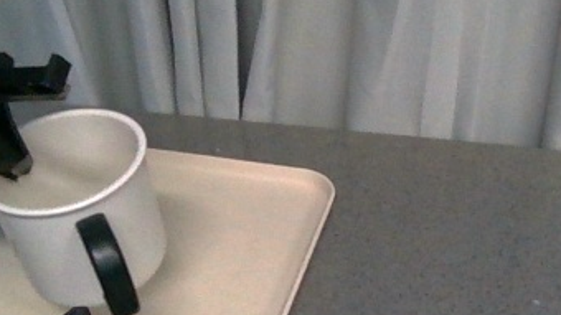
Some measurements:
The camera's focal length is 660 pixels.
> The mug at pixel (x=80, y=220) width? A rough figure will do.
My estimate is 89 millimeters.
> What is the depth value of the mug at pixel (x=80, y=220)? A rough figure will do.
Looks like 359 millimeters.
